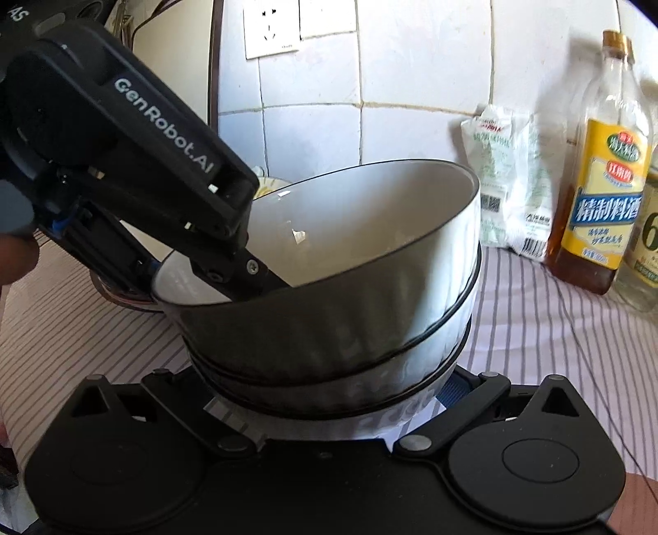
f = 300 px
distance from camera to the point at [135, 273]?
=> About 0.130 m.
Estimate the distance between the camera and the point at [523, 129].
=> About 0.232 m.
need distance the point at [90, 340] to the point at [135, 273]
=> About 0.130 m.
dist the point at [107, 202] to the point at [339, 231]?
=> About 0.109 m.
